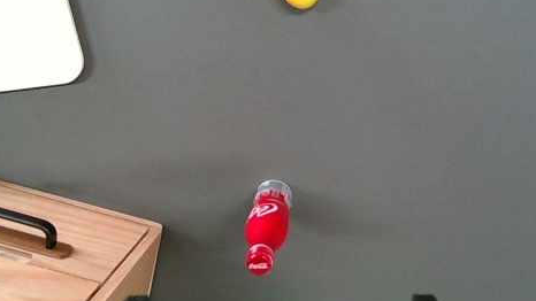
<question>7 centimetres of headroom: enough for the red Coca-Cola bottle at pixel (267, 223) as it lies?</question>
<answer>no</answer>
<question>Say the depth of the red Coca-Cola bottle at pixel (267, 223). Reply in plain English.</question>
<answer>Maybe 53.3 centimetres.</answer>
